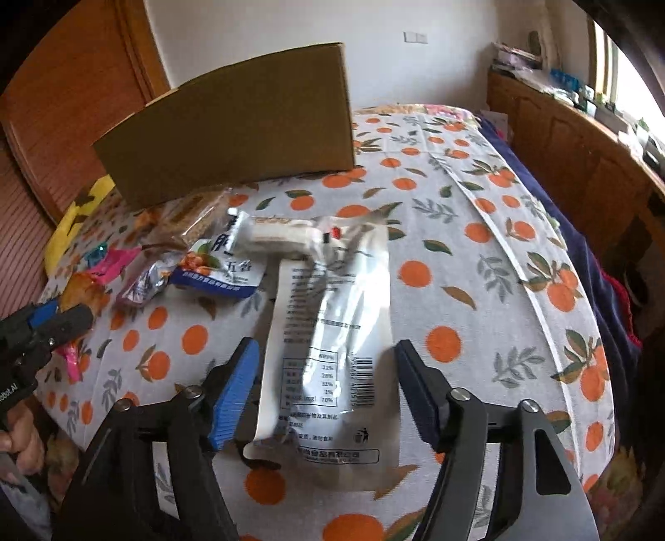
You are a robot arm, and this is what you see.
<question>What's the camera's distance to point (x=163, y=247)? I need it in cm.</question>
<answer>16.7</answer>
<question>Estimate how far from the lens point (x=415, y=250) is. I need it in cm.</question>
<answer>16.2</answer>
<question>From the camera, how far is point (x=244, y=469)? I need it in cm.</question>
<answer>9.5</answer>
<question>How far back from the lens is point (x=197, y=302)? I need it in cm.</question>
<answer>16.3</answer>
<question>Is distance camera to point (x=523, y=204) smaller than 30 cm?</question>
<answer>yes</answer>
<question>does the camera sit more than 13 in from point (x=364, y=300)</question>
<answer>no</answer>
